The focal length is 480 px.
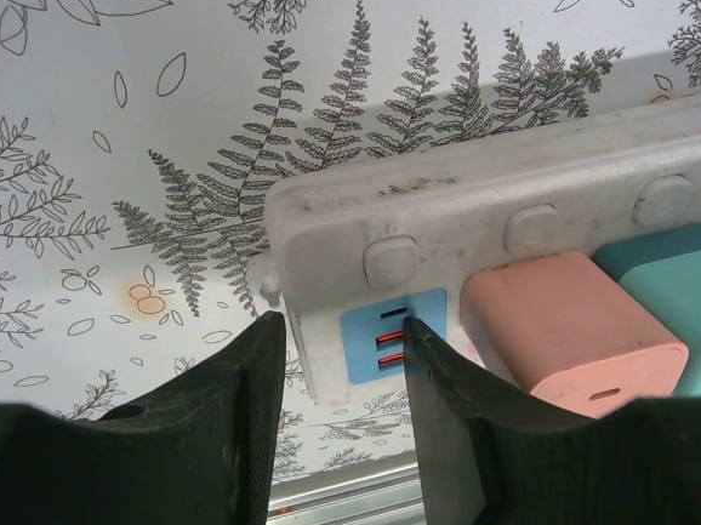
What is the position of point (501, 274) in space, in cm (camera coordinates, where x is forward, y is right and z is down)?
(13.8, 4.4, 0.4)

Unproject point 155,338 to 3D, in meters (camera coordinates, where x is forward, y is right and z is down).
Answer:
(0.168, -0.070, 0.027)

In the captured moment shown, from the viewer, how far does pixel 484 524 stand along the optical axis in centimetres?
7.0

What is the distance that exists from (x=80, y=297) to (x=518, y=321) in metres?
0.134

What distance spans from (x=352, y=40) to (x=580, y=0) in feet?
0.216

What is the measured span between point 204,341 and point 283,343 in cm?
4.1

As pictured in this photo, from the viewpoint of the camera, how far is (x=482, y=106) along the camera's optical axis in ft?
0.476

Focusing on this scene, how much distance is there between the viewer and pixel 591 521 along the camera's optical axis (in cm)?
4.5

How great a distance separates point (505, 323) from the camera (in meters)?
0.126

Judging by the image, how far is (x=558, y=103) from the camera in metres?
0.150

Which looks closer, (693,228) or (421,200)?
(421,200)

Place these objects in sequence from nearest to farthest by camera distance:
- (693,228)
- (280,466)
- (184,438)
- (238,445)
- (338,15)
(184,438), (238,445), (338,15), (693,228), (280,466)

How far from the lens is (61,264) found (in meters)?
0.143

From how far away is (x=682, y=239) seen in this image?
0.143 metres

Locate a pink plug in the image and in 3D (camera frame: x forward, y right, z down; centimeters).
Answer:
[568, 329], at (12.0, 5.4, 1.7)

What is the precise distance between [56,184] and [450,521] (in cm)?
12.9

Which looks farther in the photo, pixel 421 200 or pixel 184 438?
pixel 421 200

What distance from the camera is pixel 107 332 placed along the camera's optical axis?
0.161 metres

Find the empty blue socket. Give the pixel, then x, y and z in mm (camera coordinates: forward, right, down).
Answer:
[382, 329], at (145, 10, 20)
